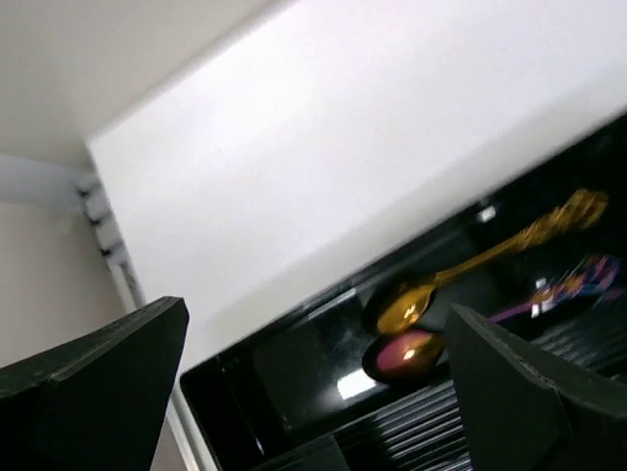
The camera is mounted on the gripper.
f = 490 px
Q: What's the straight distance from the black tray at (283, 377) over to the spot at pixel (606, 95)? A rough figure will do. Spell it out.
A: Twenty-seven centimetres.
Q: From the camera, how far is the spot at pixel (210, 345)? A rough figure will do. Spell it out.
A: Thirty-six centimetres.
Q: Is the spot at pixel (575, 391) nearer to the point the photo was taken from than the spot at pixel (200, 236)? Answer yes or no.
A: Yes.
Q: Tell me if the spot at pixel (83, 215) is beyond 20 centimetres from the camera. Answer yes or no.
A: Yes.
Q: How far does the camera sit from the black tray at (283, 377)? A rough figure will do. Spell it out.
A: Thirty-three centimetres.
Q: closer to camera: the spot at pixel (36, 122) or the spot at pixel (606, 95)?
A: The spot at pixel (606, 95).
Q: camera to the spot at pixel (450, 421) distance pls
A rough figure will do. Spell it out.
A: Twenty-eight centimetres.
